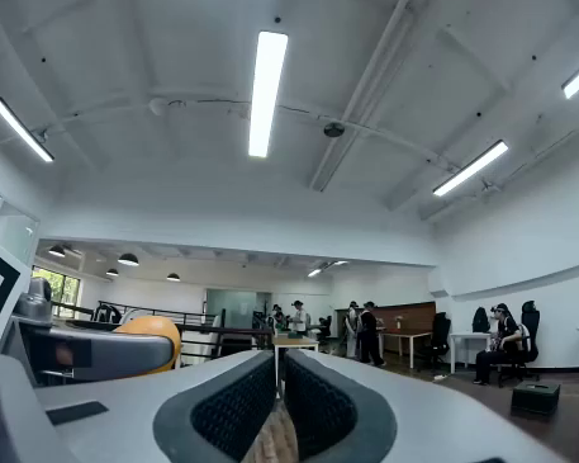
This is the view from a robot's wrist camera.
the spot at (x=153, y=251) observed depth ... 199 in.
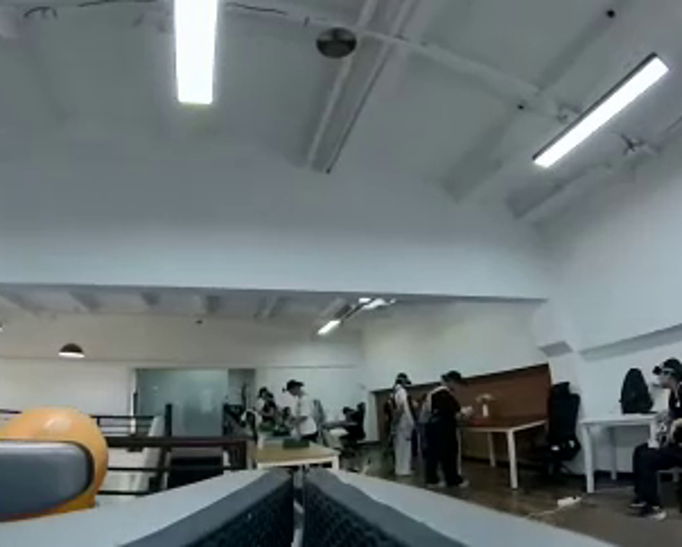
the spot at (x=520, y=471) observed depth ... 165 in.
